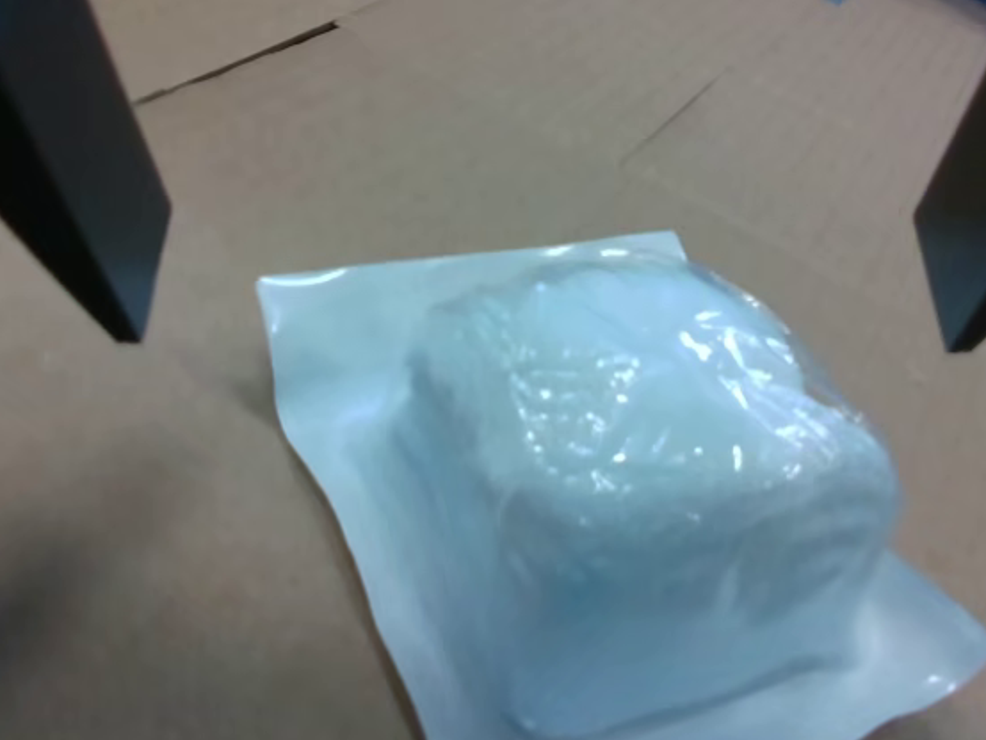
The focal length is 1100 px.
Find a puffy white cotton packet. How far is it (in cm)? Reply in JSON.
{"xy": [616, 511], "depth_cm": 11.1}
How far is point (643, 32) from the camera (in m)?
0.296
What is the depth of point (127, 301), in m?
0.107
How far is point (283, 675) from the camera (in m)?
0.121
